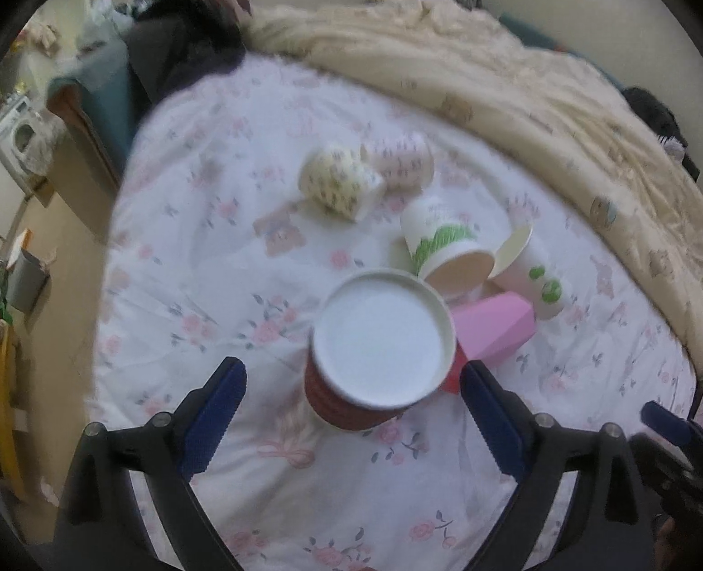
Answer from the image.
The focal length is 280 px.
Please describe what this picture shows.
The picture shows an open two-fingered gripper above a bed with a white floral sheet, on which several paper cups and a pink faceted object lie near a cup with a white top and dark red side, with a cream blanket along one side.
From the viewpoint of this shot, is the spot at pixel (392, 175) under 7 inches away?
no
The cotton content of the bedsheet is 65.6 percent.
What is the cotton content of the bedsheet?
The cotton content of the bedsheet is 65.6 percent.
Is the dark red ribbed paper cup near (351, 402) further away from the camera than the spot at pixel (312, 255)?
no
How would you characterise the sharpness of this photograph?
The photograph is rather soft and slightly blurred overall.
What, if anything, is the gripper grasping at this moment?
Nothing; its jaws appear open
